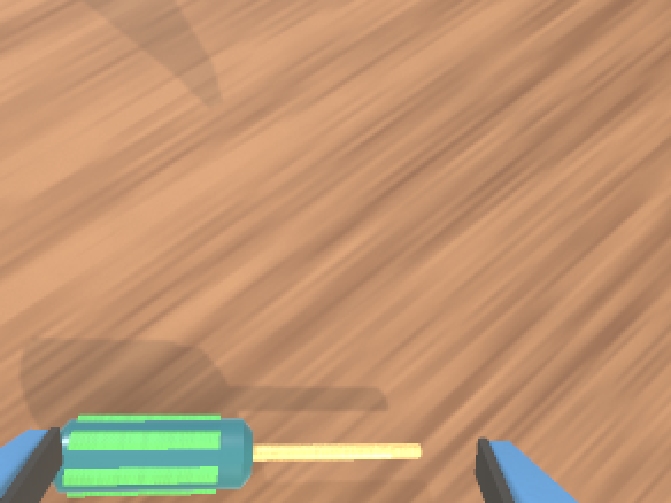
Between pixel x=90, y=19 and pixel x=658, y=478, the one lying at greater depth is pixel x=658, y=478.
From the viewpoint, pixel x=380, y=157 is farther than the screwdriver at pixel x=182, y=455 by approximately 0.039 meters.
Seen from the camera, pixel x=407, y=465 lies at a depth of 0.200 meters.
